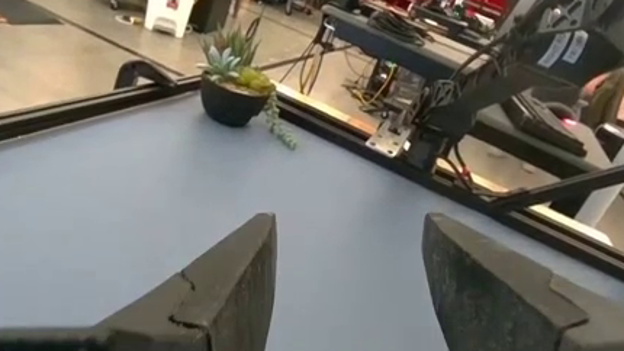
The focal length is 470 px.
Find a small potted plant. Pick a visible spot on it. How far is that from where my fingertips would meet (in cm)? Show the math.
Where the fingertips would meet: at (352, 233), depth ≈ 11.0 cm
Small potted plant: at (238, 89), depth ≈ 63.7 cm
Forward = object depth − fingertip depth = 63.7 − 11.0 = 52.7 cm
Right of the fingertips ≈ -10.5 cm
Down from the fingertips ≈ -10.3 cm
Total distance = √(forward² + right² + down²) = √(52.7² + (-10.5)² + (-10.3)²) = 54.7 cm
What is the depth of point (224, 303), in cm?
6.5
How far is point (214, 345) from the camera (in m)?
0.06
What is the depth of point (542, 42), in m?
0.44
